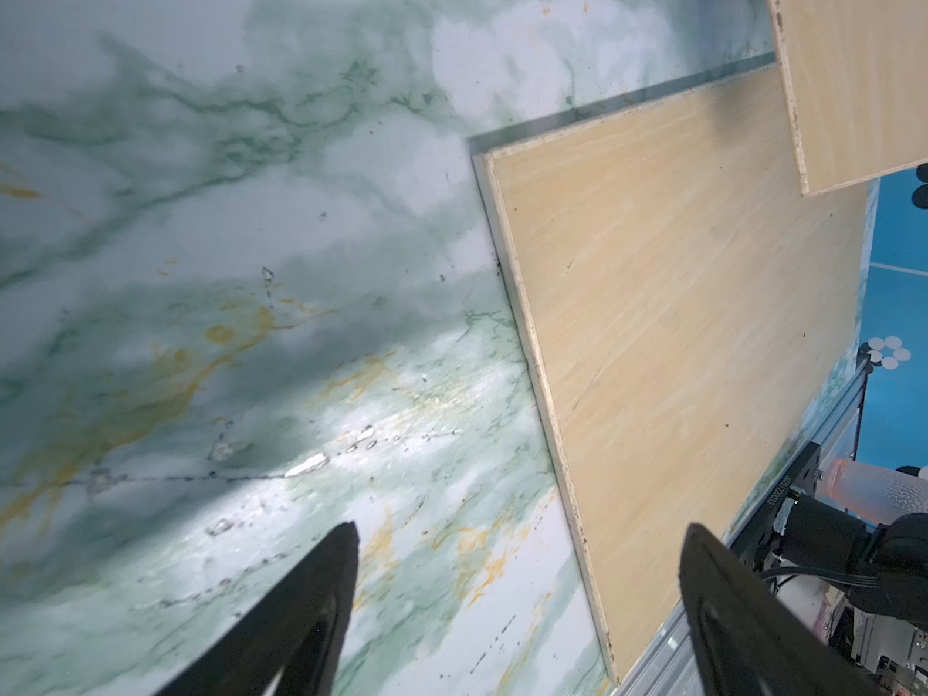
sideways and up-down fingertip shift to the plywood board at (682, 276) (mm) ... right: 94 / up: 11
the plywood board at (682, 276) z-depth (mm) ... 218
